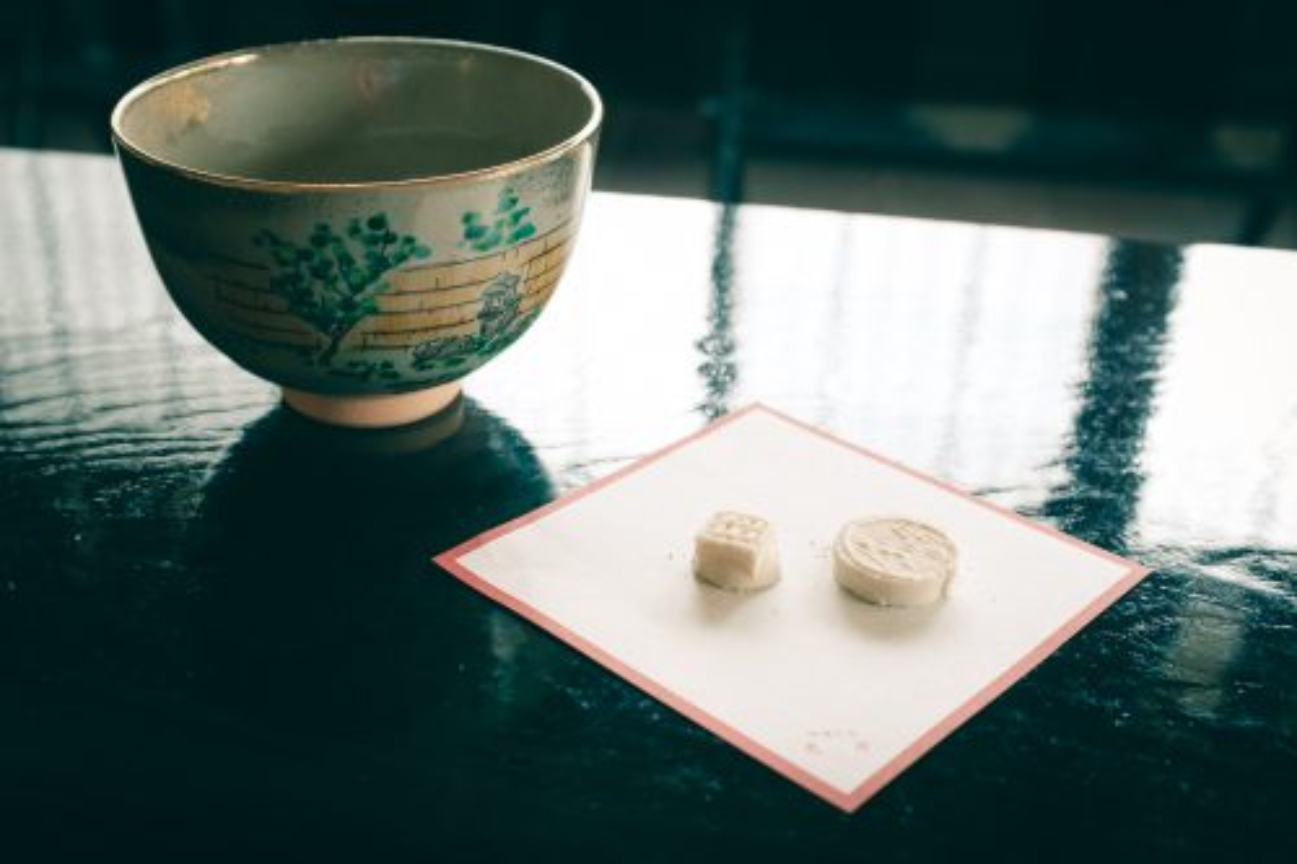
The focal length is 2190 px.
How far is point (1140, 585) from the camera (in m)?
0.508
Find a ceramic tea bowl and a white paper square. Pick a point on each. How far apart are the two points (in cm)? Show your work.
Ceramic tea bowl: pixel (361, 211), depth ≈ 50.6 cm
White paper square: pixel (797, 629), depth ≈ 49.1 cm
Gap in the image plane ≈ 13.8 cm
Depth gap = 50.6 - 49.1 = 1.5 cm
Distance = √(gap in the image plane² + depth gap²) = √(13.8² + 1.5²) = 13.9 cm
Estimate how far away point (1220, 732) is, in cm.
46.2
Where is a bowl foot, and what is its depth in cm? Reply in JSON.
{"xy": [372, 406], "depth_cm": 56.3}
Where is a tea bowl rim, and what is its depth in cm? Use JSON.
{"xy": [369, 182], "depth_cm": 58.0}
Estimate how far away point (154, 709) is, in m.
0.463
